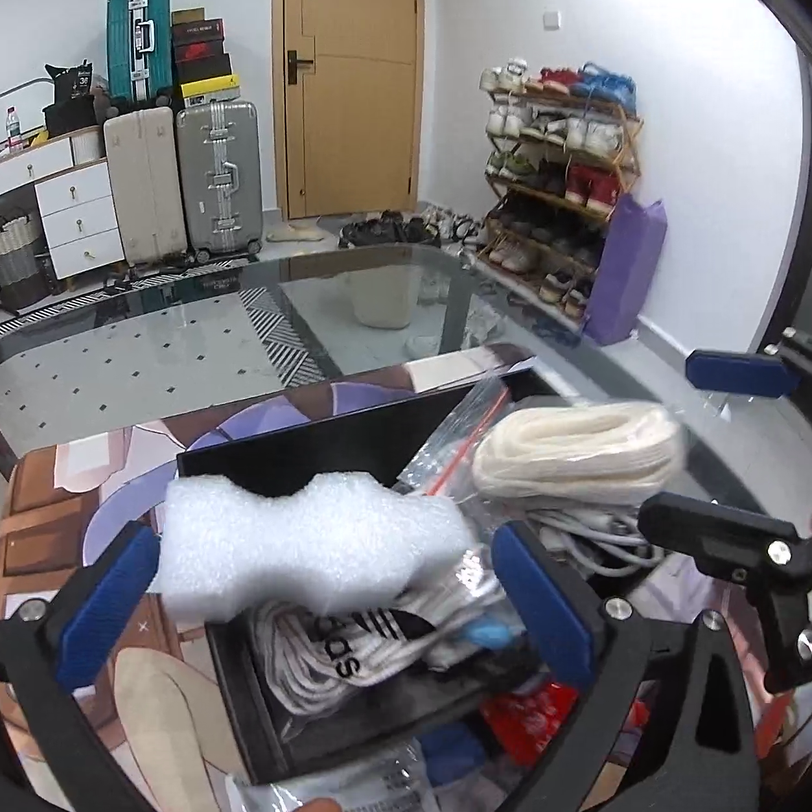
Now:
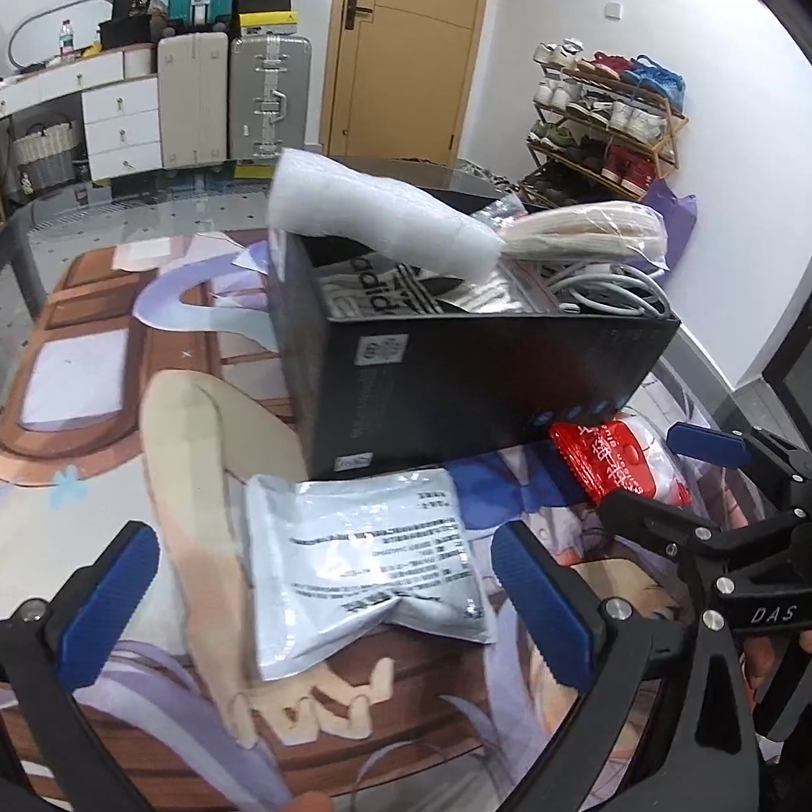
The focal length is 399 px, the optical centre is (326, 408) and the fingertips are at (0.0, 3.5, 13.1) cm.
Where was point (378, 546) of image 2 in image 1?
out of view
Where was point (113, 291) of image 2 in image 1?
[61, 524]
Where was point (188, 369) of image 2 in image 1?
[148, 647]
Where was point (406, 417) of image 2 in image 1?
[365, 729]
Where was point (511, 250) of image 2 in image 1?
[491, 493]
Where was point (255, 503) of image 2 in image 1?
[234, 798]
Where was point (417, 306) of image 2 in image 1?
[377, 627]
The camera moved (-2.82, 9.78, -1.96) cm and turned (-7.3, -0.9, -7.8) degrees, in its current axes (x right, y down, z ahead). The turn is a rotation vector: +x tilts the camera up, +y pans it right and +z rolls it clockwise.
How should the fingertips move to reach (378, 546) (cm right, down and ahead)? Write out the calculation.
Same point in image 1: out of view, so can't triangulate
Estimated depth: about 12.6 cm
Right of the camera: about 1.7 cm
Down from the camera: about 4.6 cm
From the fingertips = (right, down, depth) - fingertips = (1.7, 4.6, 12.6) - (0.0, 3.5, 13.1) = (1.7, 1.1, -0.5) cm
Would the fingertips close on that exact spot? yes
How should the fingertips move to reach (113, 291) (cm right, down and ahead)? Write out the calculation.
Same point in image 1: (61, 524)
Lens distortion: too large to triangulate
Estimated depth: about 21.9 cm
Right of the camera: about -13.5 cm
Down from the camera: about -7.4 cm
From the fingertips = (right, down, depth) - fingertips = (-13.5, -7.4, 21.9) - (0.0, 3.5, 13.1) = (-13.5, -10.9, 8.8) cm
Would the fingertips close on that exact spot? no
